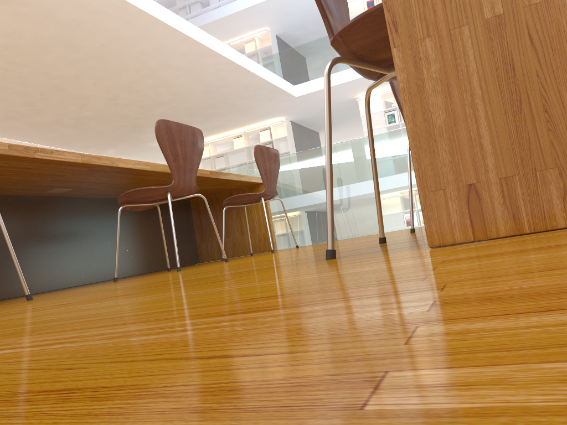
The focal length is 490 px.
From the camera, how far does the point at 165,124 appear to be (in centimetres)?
223

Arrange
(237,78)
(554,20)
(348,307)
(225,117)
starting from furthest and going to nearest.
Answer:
(225,117), (237,78), (554,20), (348,307)

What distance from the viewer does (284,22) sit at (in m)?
10.6

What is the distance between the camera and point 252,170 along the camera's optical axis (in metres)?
4.16

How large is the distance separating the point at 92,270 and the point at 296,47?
7.32m

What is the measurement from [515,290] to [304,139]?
11556mm

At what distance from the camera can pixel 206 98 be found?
874 centimetres

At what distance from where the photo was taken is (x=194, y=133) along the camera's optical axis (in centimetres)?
243

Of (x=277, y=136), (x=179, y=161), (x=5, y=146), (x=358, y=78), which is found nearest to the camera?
(x=5, y=146)

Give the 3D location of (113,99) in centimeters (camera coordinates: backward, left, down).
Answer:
(-824, 286, -190)

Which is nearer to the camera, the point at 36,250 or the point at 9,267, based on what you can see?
the point at 9,267

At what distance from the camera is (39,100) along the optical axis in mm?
7777

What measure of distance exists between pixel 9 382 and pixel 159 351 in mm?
60

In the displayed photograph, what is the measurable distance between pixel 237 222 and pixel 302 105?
20.6ft

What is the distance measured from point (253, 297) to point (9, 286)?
2.65 m

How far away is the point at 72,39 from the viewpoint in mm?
6243

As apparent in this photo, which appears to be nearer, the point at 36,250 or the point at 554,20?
the point at 554,20

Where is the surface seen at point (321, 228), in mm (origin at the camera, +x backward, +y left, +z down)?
(-3957, -310, 132)

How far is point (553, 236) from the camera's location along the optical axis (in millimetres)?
496

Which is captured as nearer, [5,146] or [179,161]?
[5,146]

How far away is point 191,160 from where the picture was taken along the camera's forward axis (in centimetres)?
240

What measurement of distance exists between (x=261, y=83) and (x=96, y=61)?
273 centimetres

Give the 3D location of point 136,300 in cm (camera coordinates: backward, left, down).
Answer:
(-60, 18, 11)
